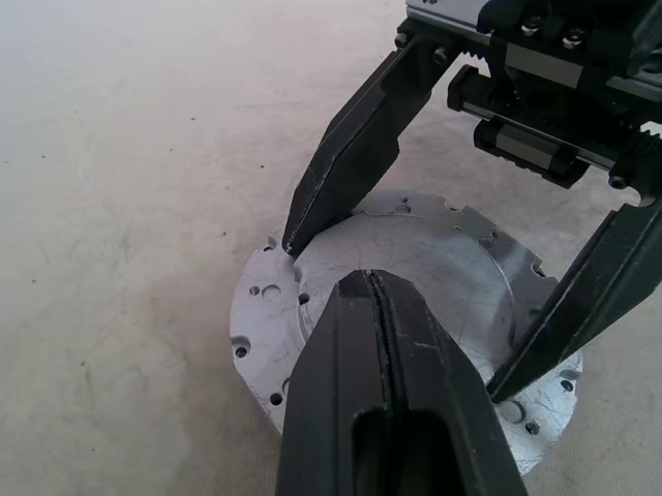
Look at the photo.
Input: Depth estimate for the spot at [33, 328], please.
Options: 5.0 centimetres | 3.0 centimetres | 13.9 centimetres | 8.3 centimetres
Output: 13.9 centimetres
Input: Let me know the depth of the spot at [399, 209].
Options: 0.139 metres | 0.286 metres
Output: 0.139 metres
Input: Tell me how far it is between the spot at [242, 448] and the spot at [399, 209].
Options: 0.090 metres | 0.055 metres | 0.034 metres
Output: 0.090 metres
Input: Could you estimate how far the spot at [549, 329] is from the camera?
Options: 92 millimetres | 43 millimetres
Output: 92 millimetres
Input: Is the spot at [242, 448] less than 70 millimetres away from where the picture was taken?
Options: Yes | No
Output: No
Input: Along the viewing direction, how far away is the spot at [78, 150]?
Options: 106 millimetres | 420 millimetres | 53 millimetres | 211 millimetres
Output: 211 millimetres
